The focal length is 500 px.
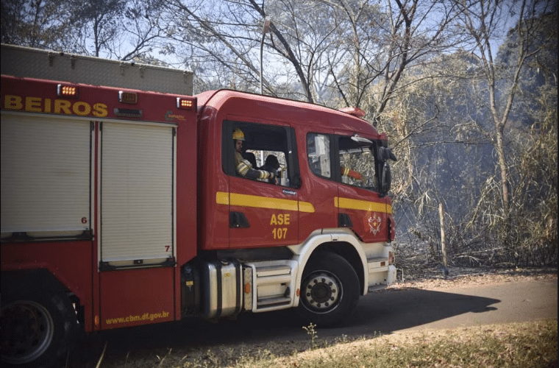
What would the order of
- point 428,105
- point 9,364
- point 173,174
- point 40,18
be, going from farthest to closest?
point 428,105 > point 40,18 > point 173,174 > point 9,364

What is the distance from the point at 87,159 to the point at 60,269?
1.16m

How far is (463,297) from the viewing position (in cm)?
910

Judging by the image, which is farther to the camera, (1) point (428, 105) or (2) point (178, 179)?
(1) point (428, 105)

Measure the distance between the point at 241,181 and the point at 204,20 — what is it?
857 cm

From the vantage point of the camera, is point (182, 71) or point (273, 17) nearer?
point (182, 71)

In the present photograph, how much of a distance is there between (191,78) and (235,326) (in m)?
3.61

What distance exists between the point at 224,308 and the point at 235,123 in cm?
230

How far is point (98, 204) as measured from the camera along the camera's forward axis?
534cm

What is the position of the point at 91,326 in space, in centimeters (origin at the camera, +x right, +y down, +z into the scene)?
(-196, 148, 526)

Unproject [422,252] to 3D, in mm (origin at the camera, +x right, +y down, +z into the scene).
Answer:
(3719, 1788, 13117)

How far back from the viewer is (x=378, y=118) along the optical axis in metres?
13.3

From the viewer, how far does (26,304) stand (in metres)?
4.97

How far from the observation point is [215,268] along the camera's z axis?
19.9ft

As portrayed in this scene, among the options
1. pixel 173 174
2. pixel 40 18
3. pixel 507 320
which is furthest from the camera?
pixel 40 18

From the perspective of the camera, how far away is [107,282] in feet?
17.6

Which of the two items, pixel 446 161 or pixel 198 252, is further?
pixel 446 161

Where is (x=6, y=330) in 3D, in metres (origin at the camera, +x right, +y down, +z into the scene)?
(-2.65, 1.42, 4.90)

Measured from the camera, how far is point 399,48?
1255cm

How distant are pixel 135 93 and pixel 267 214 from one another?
2222mm

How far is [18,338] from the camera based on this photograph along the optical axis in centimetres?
493

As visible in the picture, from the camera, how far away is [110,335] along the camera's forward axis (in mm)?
6734

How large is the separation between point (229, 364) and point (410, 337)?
7.47ft
